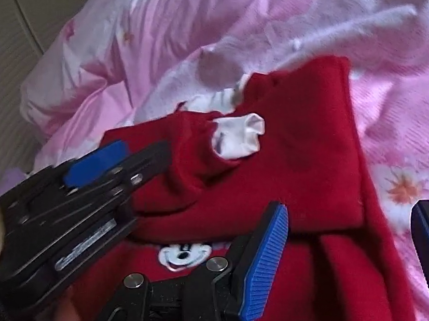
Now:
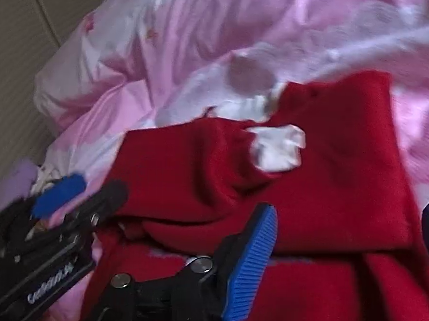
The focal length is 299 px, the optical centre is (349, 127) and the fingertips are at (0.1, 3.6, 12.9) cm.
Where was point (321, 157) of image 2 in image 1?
[279, 142]
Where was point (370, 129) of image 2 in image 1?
[327, 113]
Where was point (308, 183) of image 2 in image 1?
[266, 168]
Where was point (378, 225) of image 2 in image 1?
[333, 206]
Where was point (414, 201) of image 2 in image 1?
[371, 181]
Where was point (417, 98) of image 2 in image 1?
[377, 81]
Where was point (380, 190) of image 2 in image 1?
[336, 172]
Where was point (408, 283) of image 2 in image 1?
[363, 264]
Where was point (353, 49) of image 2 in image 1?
[315, 37]
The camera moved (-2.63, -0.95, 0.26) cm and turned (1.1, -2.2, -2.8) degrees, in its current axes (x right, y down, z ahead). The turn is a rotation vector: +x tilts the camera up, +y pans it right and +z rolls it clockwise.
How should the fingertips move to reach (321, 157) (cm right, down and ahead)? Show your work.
In image 1: (279, 142)
Lens distortion: small
With the camera's turn undone = (279, 142) rotated by (-1.1, 2.2, 2.8) degrees = (290, 144)
Shift in x = 290 - 321 = -31 px
Pixels from centre = 290 - 349 = -59 px
Depth = (focal length * move right - pixels from centre * move ahead) / shift = (299 * (-2.63) - (-59) * 0.26) / (-31) = (-786.37 - (-15.34)) / (-31) = -771.03 / (-31) = 24.9 cm
Right of the camera = (x - centre x) * depth / focal length = (321 - 349) * 24.9 / 299 = -2.3 cm
Down from the camera = (y - centre y) * depth / focal length = (157 - 127) * 24.9 / 299 = 2.5 cm
From the fingertips = (right, down, depth) - fingertips = (-2.3, 2.5, 24.9) - (0.1, 3.6, 12.9) = (-2.4, -1.1, 12.0) cm
Between the fingers? no
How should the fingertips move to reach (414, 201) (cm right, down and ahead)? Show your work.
In image 1: (371, 181)
Lens distortion: too large to triangulate
Depth: about 21.0 cm
Right of the camera: about 4.8 cm
Down from the camera: about 5.4 cm
From the fingertips = (right, down, depth) - fingertips = (4.8, 5.4, 21.0) - (0.1, 3.6, 12.9) = (4.7, 1.8, 8.1) cm
Between the fingers? no
